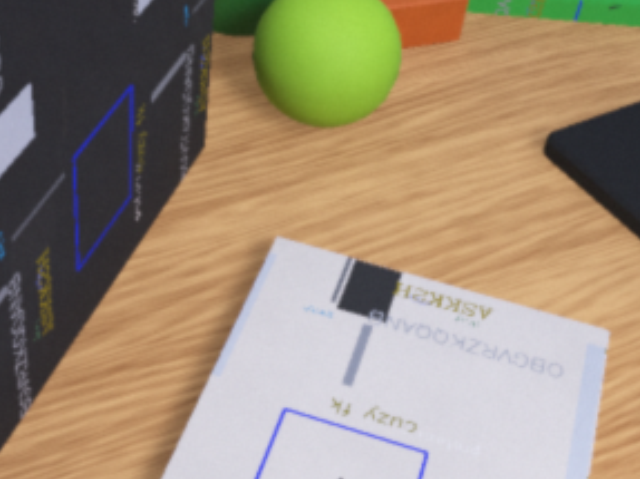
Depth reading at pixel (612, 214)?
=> 53 centimeters
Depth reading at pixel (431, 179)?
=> 54 centimeters
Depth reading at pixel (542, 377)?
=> 44 centimeters
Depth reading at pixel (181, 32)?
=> 46 centimeters
